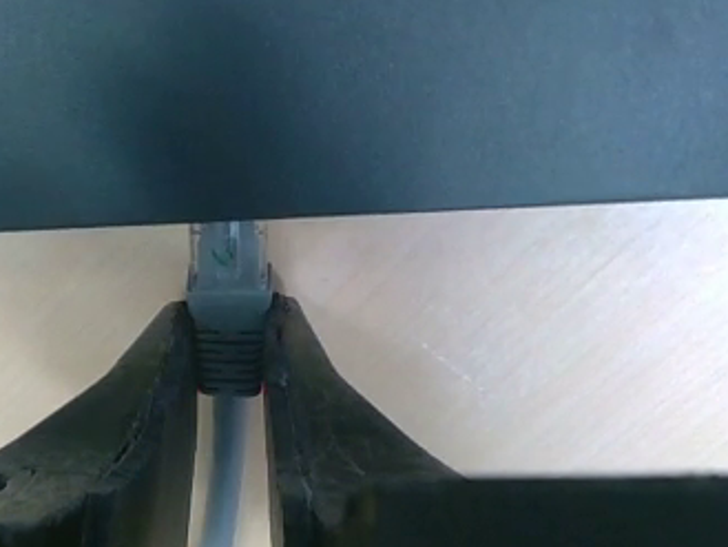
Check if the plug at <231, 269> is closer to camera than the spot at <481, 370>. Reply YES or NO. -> YES
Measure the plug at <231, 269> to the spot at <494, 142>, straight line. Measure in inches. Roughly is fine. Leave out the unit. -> 2
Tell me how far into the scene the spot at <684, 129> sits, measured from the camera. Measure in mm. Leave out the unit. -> 120
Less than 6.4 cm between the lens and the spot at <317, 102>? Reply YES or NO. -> NO
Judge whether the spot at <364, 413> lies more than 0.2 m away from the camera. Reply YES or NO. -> NO
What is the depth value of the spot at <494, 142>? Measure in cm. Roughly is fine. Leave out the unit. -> 12
